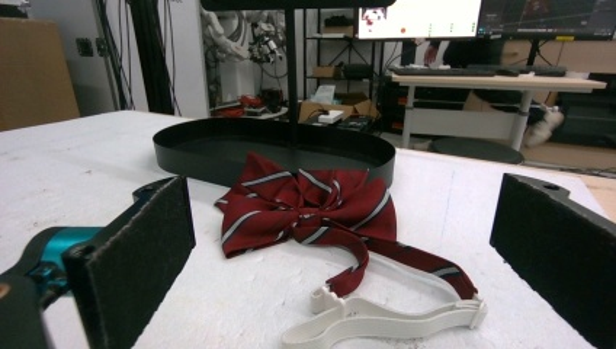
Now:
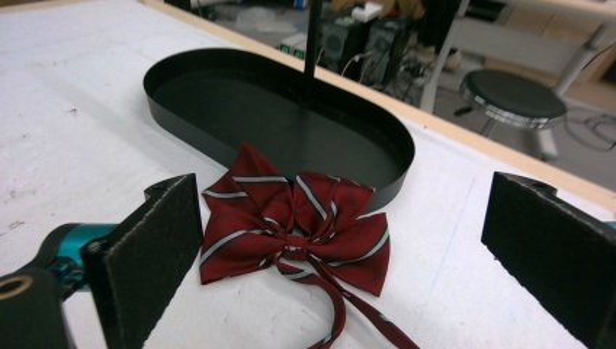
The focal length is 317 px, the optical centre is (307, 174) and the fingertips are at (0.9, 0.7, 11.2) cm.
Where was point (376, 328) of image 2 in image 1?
[400, 264]
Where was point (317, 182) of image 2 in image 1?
[317, 171]
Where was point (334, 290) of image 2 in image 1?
[352, 236]
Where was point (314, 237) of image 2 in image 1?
[324, 207]
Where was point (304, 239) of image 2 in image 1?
[315, 209]
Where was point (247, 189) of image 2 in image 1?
[256, 190]
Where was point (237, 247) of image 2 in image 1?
[255, 223]
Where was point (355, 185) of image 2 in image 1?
[350, 170]
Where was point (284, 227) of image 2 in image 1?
[295, 205]
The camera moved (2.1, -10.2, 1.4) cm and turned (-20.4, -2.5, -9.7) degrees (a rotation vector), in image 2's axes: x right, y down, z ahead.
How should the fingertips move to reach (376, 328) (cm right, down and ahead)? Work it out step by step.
Match in image 1: (400, 264)
Lens distortion: small
Corrected for the turn = (400, 264) rotated by (20.4, 2.5, 9.7) degrees = (404, 165)
Disparity in y = 165 - 328 = -163 px
Pixels from centre = 165 - 174 = -9 px
Depth = (focal length * move down - pixels from centre * move ahead) / disparity = (317 * (-10.2) - (-9) * 1.4) / (-163) = (-3233.4 - (-12.6)) / (-163) = -3220.8 / (-163) = 19.8 cm
Right of the camera = (x - centre x) * depth / focal length = (376 - 307) * 19.8 / 317 = 4.3 cm
Down from the camera = (y - centre y) * depth / focal length = (328 - 174) * 19.8 / 317 = 9.6 cm
From the fingertips = (right, down, depth) - fingertips = (4.3, 9.6, 19.8) - (0.9, 0.7, 11.2) = (3.4, 8.9, 8.6) cm
Would closing now pinch that exact spot? no
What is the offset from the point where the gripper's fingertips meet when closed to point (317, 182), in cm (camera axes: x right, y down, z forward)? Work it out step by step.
Match in image 1: (317, 171)
Lens distortion: small
Corrected for the turn = (317, 171) rotated by (20.4, 2.5, 9.7) degrees = (343, 56)
Disparity in y = 56 - 182 = -126 px
Pixels from centre = 56 - 174 = -118 px
Depth = (focal length * move down - pixels from centre * move ahead) / disparity = (317 * (-10.2) - (-118) * 1.4) / (-126) = (-3233.4 - (-165.2)) / (-126) = -3068.2 / (-126) = 24.4 cm
Right of the camera = (x - centre x) * depth / focal length = (317 - 307) * 24.4 / 317 = 0.8 cm
Down from the camera = (y - centre y) * depth / focal length = (182 - 174) * 24.4 / 317 = 0.6 cm
From the fingertips = (right, down, depth) - fingertips = (0.8, 0.6, 24.4) - (0.9, 0.7, 11.2) = (-0.1, -0.1, 13.2) cm
Would closing now pinch that exact spot? no
